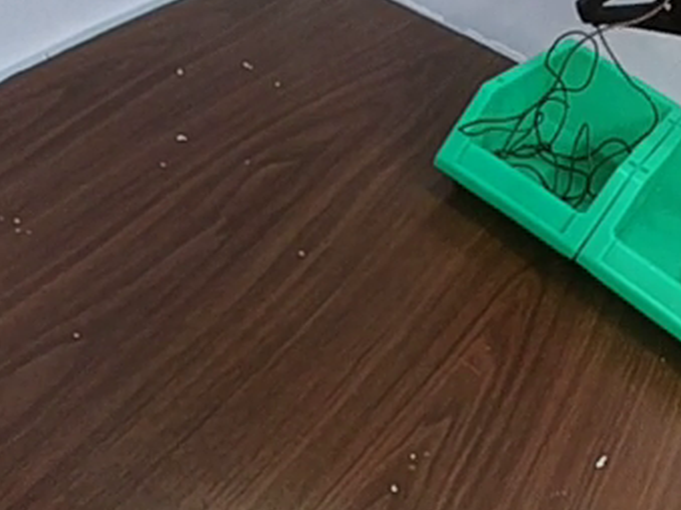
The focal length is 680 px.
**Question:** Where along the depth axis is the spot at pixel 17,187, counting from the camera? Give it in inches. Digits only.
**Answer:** 16.7

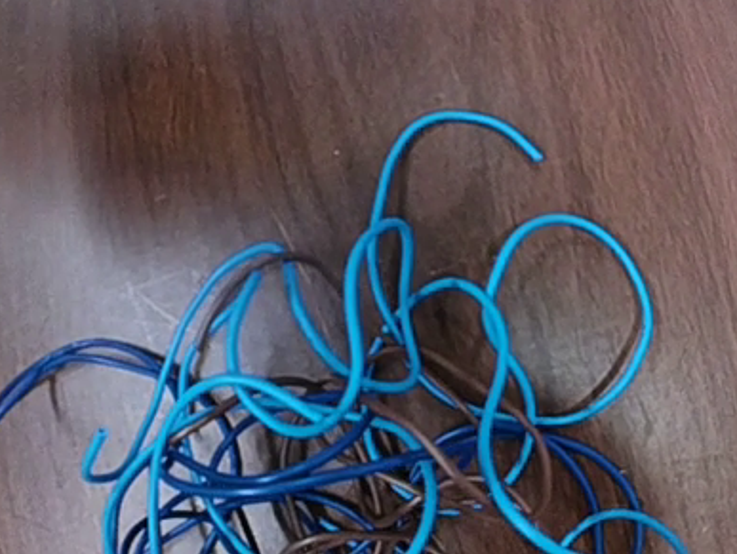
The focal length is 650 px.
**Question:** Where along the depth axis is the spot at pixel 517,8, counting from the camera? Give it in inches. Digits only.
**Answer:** 6.1

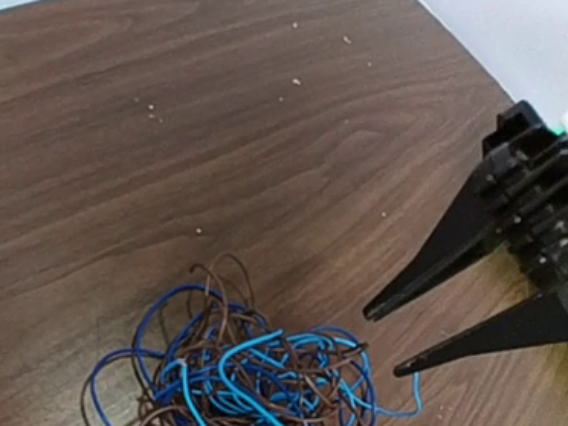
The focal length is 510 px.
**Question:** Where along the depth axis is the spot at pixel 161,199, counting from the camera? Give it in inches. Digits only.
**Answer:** 12.2

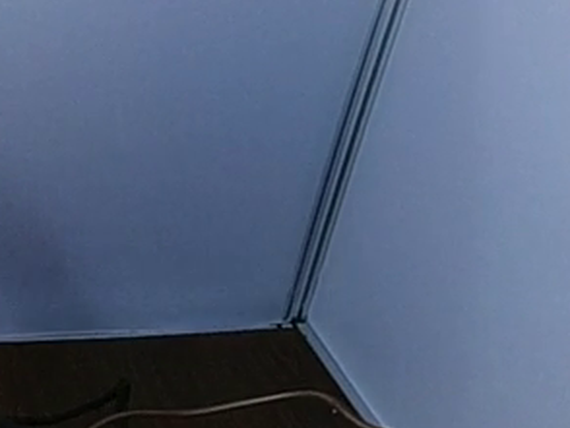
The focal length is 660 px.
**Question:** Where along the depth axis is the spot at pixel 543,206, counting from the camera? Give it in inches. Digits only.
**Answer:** 27.1

